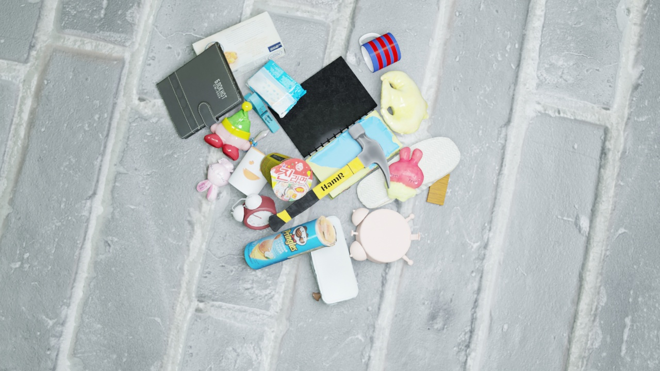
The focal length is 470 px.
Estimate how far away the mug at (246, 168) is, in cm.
116.5
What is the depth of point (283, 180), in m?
1.044
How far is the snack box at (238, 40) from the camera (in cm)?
119.5
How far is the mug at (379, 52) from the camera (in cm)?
120.1
